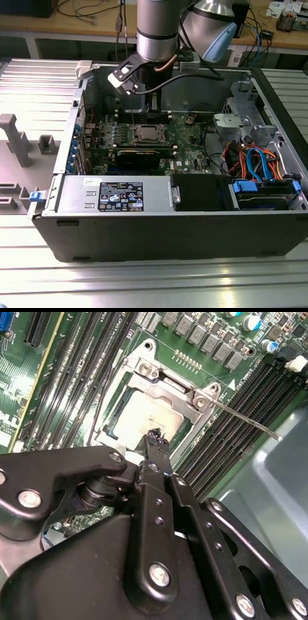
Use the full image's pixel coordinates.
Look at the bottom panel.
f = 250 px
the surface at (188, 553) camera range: 0.088 meters
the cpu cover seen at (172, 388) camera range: 0.177 meters
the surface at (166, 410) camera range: 0.184 meters
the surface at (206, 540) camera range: 0.087 meters
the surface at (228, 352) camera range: 0.172 meters
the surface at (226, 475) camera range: 0.225 meters
